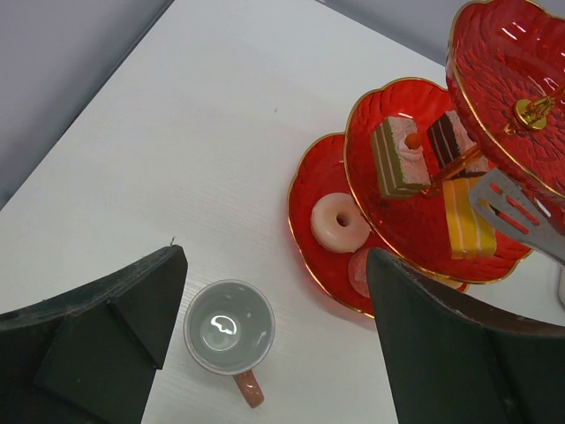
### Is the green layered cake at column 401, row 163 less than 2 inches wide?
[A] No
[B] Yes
B

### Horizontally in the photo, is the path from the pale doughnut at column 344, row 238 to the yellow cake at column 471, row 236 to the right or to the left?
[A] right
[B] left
A

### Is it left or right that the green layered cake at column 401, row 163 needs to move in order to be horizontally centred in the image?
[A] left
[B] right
A

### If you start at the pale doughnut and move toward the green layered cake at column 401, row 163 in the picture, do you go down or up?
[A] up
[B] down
A

